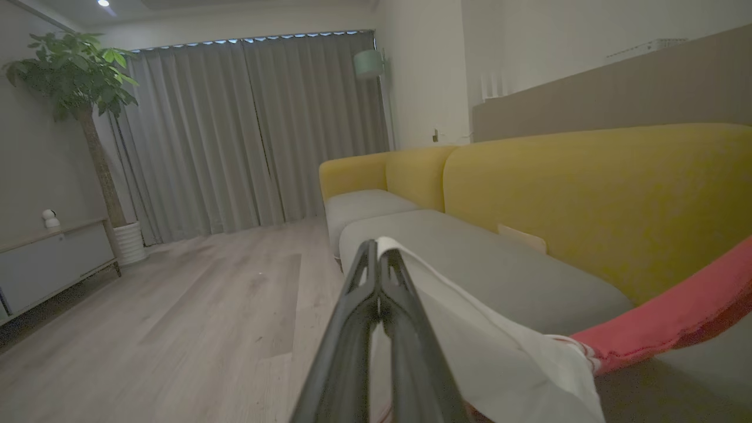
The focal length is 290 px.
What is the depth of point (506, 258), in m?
0.817
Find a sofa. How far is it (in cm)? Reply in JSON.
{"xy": [588, 193], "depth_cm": 73.3}
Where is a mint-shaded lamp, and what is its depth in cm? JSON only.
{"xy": [368, 64], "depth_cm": 288.1}
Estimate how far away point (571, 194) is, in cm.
78.5
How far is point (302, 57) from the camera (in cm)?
326.4
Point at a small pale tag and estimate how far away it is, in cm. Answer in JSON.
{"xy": [521, 238], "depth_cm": 100.2}
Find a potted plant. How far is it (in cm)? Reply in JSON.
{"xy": [76, 77], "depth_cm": 210.4}
